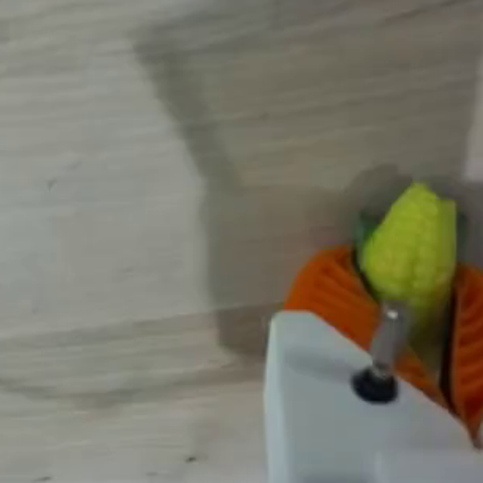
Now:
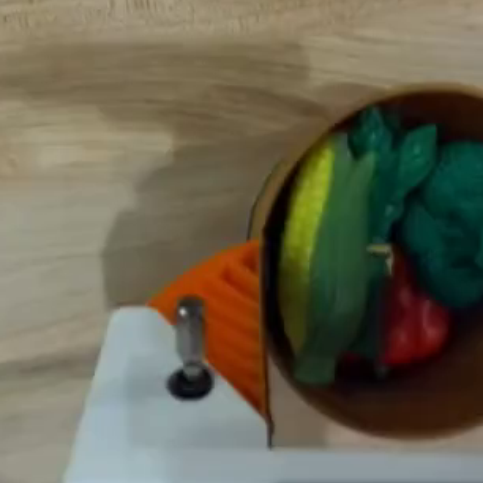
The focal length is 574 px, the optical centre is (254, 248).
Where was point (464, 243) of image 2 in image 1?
moved
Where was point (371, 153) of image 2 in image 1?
moved
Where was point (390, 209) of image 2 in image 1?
moved
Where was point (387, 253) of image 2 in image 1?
moved
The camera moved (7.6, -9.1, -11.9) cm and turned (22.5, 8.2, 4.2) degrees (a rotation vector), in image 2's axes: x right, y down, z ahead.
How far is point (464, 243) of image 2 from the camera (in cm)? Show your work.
Match in image 1: it moved, so can't triangulate
Depth ≈ 22.3 cm
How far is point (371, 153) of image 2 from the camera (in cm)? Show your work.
Match in image 1: it moved, so can't triangulate
Depth ≈ 21.4 cm
